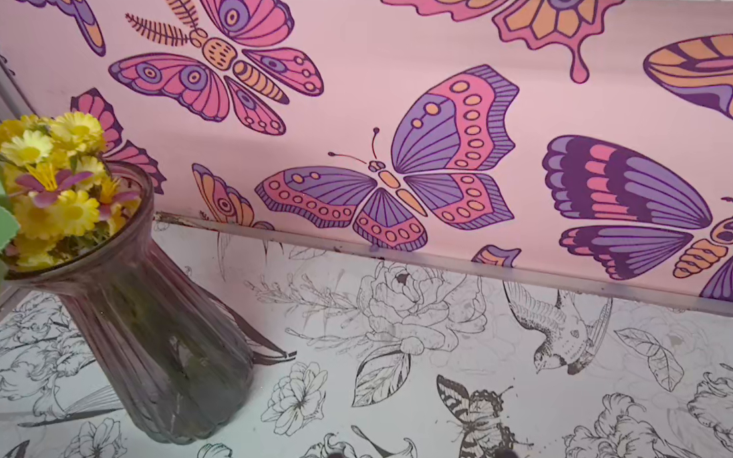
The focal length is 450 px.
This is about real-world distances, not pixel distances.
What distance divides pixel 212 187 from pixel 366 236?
0.674ft

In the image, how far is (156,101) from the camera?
1.747ft

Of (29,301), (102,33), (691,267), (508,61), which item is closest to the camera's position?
(508,61)

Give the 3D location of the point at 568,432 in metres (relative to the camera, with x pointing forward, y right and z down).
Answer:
(0.361, 0.170, 0.159)

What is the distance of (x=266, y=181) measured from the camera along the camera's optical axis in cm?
55.8

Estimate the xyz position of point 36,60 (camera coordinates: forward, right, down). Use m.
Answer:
(0.550, -0.365, -0.177)

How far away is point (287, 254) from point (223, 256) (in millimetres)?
78

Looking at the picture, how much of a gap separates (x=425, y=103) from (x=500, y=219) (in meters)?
0.146

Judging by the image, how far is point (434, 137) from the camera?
17.17 inches

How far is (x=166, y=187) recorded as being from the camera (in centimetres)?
62.8

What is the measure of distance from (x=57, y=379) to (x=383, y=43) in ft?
1.420

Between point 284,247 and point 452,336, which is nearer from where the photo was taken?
point 452,336

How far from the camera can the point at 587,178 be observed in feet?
1.332

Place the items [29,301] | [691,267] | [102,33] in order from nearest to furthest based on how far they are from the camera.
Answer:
1. [691,267]
2. [102,33]
3. [29,301]

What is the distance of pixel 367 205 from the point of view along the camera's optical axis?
526 millimetres

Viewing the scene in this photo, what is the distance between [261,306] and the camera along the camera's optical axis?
1.649 feet

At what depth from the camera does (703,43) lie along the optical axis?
303 millimetres

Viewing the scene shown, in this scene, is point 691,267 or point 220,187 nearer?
point 691,267

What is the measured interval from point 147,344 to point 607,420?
0.365 metres

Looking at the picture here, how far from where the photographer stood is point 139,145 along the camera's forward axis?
591 millimetres

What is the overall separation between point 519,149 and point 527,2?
0.125 metres

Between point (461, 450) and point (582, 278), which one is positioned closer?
point (461, 450)

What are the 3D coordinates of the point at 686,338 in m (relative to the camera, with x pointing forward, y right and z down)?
(0.397, 0.306, 0.097)
